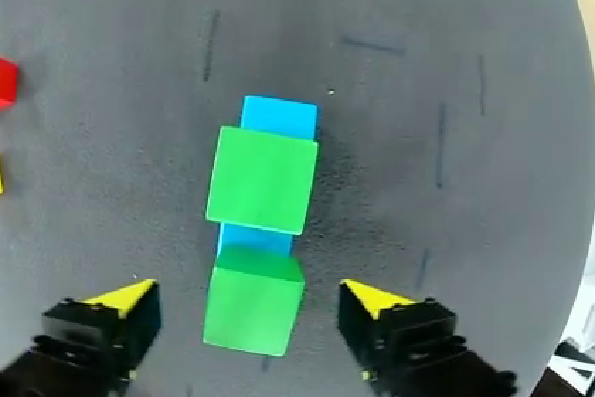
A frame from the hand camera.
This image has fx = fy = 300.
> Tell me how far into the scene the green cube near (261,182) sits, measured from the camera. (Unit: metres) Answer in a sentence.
The green cube near (261,182) appears at a camera distance of 0.090 metres.
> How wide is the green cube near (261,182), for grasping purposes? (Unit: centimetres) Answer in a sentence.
A gripper closing on the green cube near (261,182) needs an opening of about 3.0 centimetres.
